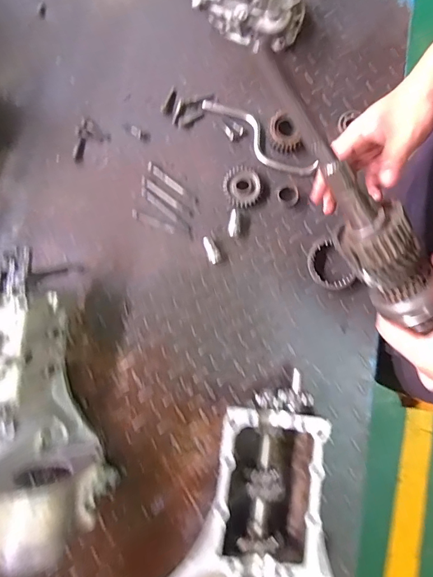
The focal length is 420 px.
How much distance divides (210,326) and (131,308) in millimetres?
137

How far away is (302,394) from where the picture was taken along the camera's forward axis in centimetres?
63.4

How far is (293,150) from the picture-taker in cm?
68.3

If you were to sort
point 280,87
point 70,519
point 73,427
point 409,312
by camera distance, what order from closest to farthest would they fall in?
point 280,87, point 409,312, point 70,519, point 73,427

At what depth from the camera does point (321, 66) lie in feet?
2.292

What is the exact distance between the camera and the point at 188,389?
72.1 centimetres

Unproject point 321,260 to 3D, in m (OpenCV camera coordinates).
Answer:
(0.172, -0.048, 0.668)

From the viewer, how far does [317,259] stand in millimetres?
669

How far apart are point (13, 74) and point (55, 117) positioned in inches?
4.42

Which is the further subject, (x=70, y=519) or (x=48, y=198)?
(x=48, y=198)

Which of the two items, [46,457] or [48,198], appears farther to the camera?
[48,198]

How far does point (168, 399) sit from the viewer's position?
72.6 cm

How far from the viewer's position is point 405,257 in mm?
342

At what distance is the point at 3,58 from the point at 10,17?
0.267 feet

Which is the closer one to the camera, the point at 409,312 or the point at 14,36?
the point at 409,312

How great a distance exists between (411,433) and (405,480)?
134mm

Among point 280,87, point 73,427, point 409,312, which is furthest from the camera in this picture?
point 73,427

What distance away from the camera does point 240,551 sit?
2.008 feet

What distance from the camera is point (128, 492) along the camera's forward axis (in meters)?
0.738

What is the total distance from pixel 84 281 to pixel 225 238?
0.793 ft

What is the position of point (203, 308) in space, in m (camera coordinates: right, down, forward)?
(-0.016, 0.024, 0.721)

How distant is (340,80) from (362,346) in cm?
47.1

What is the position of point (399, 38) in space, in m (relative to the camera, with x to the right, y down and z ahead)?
(0.346, -0.476, 0.676)
